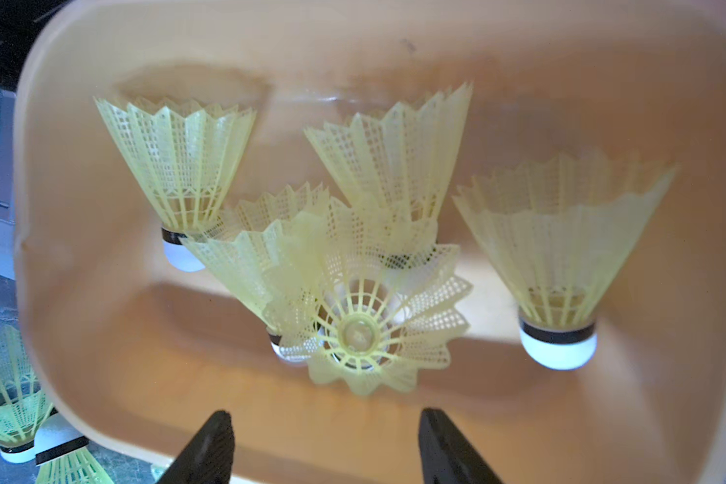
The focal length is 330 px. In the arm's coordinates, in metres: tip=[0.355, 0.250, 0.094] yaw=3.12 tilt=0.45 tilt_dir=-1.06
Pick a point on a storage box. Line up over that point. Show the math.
Storage box: at (369, 23)
Where the gripper would land: (349, 370)
Offset right in the picture ≈ 0.006 m
Offset up in the picture ≈ 0.118 m
Picture right, in the arm's axes = (cos(yaw), sin(yaw)) = (cos(3.12), sin(3.12)) = (-1.000, 0.022)
Picture up, in the arm's axes = (-sin(yaw), cos(yaw)) = (-0.022, -1.000)
Move = offset right * picture right + offset up * picture up = 0.006 * (-1.000, 0.022) + 0.118 * (-0.022, -1.000) = (-0.009, -0.118) m
Goal = tip + move = (0.355, 0.250) + (-0.009, -0.118) = (0.346, 0.132) m
Distance to move = sqrt((-0.009)^2 + (-0.118)^2) = 0.118 m
Lined up already (within 0.02 m)? 0.118 >= 0.02, so no
